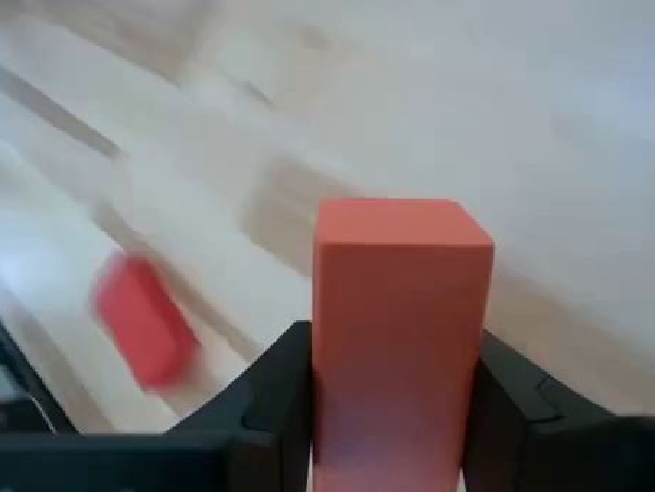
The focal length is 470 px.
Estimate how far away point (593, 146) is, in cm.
13.0
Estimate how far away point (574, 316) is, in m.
0.130
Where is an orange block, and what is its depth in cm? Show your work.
Position in the image: (403, 253)
Endpoints: (313, 358), (475, 361)
Size in the image = √((475 - 313)² + (361 - 358)²) = 162 px
True size ≈ 2.7 cm
Depth = focal length · true size / size in the image = 470 · 2.7 / 162 = 7.8 cm
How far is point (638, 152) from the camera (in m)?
0.125
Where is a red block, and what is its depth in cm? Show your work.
Position in the image: (137, 310)
Endpoints: (110, 262), (178, 381)
Size in the image = √((178 - 110)² + (381 - 262)²) = 137 px
True size ≈ 6.3 cm
Depth = focal length · true size / size in the image = 470 · 6.3 / 137 = 21.6 cm
